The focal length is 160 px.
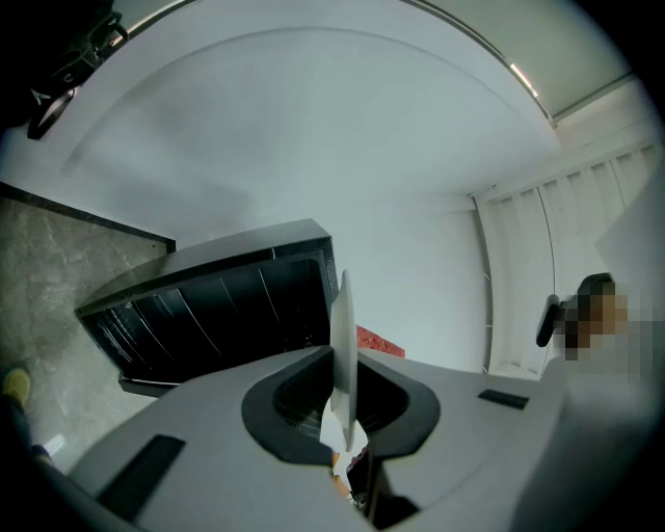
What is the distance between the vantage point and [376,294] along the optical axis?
3.378 ft

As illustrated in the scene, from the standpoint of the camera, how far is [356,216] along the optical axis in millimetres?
995

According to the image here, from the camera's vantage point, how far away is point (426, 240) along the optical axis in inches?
42.41

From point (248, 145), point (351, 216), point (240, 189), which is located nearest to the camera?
point (248, 145)

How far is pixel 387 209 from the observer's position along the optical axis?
1.02 metres

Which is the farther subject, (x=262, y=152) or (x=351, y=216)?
(x=351, y=216)

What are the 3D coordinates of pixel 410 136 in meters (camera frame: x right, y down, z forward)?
(0.293, -0.503, 0.472)

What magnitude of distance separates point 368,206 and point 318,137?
631 mm

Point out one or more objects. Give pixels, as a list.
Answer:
- fridge (209, 311)
- watermelon (380, 341)
- plate (342, 343)

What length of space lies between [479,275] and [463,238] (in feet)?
1.35

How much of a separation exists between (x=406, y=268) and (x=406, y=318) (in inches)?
14.33

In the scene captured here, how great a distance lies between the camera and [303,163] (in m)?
0.55

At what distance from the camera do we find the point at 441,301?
109.5 cm

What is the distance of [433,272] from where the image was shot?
1.08 m

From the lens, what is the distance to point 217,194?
556mm

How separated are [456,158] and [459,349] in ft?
5.01

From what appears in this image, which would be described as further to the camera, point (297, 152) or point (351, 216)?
point (351, 216)

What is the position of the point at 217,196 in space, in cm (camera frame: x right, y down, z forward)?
(-52.6, -30.8, 57.1)
